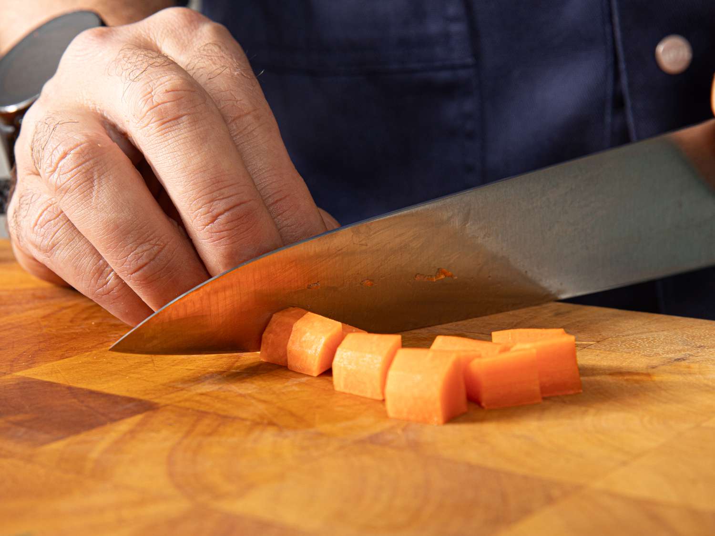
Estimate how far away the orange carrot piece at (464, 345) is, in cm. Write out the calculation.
Edge pixels: (434, 340), (507, 350)
Physical size ≈ 1.8 cm
Apparent size = √((507 - 434)² + (350 - 340)²) = 74 px
Focal length ≈ 1420 px
Depth = focal length × physical size / apparent size = 1420 × 1.8 / 74 = 34.5 cm
